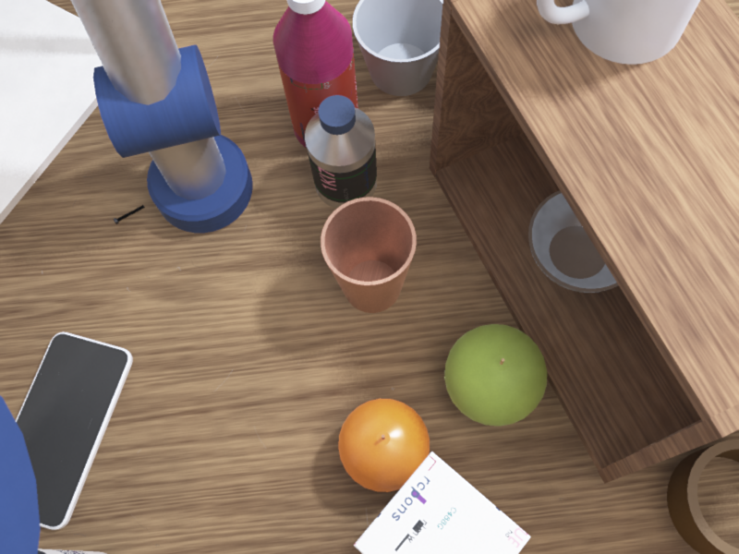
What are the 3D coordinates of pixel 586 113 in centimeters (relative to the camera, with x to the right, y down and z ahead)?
(13.5, -10.2, 48.2)

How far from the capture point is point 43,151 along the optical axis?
76.0 cm

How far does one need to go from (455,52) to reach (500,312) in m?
0.242

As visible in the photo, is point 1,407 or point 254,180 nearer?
point 1,407

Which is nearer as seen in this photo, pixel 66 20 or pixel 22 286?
pixel 22 286

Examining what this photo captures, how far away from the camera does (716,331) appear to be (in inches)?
16.97

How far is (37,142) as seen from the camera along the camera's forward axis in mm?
764

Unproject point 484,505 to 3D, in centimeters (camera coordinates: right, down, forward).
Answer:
(6.5, 12.9, 43.7)

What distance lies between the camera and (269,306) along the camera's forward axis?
70.7cm

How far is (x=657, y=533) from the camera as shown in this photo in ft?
2.060

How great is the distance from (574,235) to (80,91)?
19.99 inches

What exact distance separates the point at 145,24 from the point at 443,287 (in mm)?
339

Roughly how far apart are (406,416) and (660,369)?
0.752 ft

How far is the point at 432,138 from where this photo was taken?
0.695 meters

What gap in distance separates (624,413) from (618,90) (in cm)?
29.0

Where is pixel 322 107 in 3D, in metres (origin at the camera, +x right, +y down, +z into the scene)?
(-0.038, -0.139, 0.634)

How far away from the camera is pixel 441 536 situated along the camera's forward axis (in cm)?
43.2

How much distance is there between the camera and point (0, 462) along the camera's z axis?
0.773ft

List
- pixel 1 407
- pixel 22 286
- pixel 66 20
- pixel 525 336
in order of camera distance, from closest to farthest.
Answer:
pixel 1 407, pixel 525 336, pixel 22 286, pixel 66 20

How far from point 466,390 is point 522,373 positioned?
46 millimetres

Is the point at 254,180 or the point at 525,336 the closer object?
the point at 525,336

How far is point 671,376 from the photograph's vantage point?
0.661 metres

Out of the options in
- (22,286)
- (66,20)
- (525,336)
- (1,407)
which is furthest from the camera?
(66,20)
